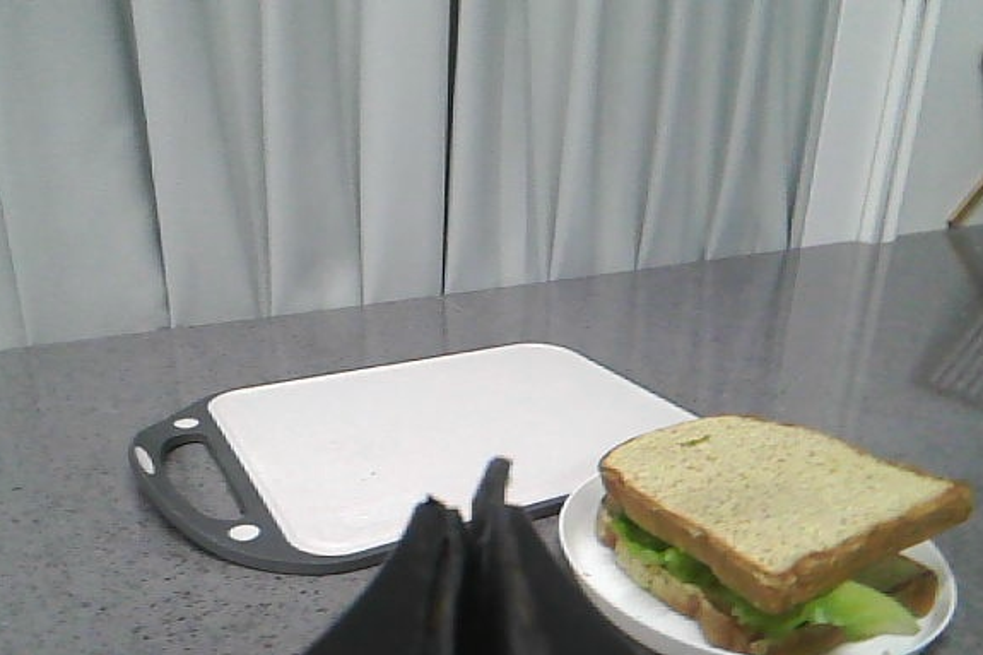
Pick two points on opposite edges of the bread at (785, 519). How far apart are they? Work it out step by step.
Real size ≈ 13.8 cm
Endpoints: (606, 455), (886, 555)
Apparent size = √((886 - 606)² + (555 - 455)²) = 297 px
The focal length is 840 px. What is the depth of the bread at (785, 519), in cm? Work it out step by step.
Distance from the camera = focal length · real size / apparent size = 840 · 13.8 / 297 = 39.0 cm
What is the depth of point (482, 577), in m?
0.109
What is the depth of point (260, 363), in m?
0.686
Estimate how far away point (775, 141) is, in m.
1.075
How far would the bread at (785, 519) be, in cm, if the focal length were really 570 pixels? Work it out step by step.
Distance from the camera = focal length · real size / apparent size = 570 · 13.8 / 297 = 26.5 cm
